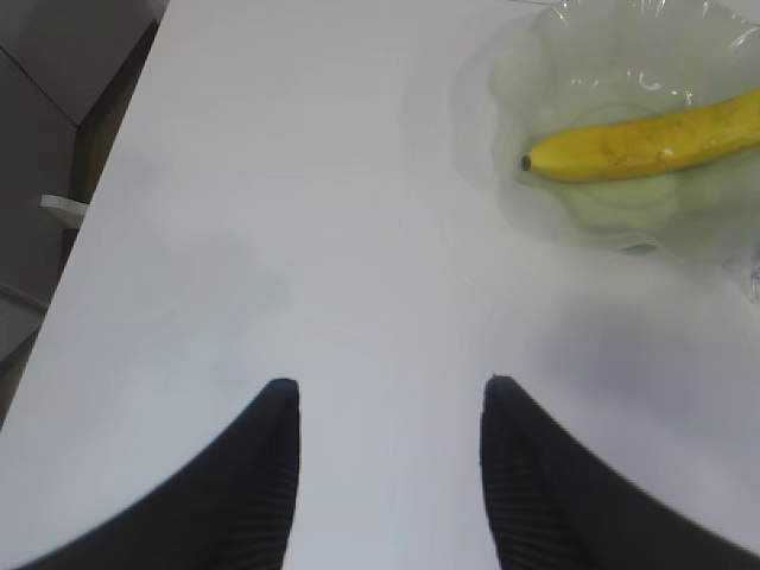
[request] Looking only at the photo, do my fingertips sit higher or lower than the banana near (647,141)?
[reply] lower
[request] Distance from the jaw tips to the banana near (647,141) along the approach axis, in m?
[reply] 0.306
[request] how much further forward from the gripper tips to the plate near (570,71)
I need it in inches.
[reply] 14.6
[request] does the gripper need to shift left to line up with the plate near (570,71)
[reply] no
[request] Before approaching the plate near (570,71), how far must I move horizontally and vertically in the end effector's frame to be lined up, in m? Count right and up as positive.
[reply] (0.140, 0.050)
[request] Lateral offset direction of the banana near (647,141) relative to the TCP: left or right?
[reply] right
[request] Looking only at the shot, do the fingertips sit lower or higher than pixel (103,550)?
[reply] higher
